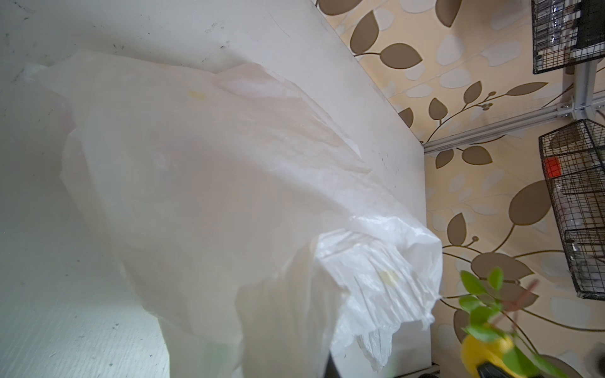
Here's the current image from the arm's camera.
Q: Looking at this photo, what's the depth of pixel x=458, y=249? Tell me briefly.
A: About 70.9 cm.
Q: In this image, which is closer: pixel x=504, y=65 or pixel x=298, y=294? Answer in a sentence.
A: That would be pixel x=298, y=294.
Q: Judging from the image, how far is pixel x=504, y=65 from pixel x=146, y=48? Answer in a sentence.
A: It's about 79.1 cm.
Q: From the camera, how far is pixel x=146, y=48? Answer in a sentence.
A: Its depth is about 23.6 cm.
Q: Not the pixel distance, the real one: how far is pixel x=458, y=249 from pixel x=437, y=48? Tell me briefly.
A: roughly 58.4 cm
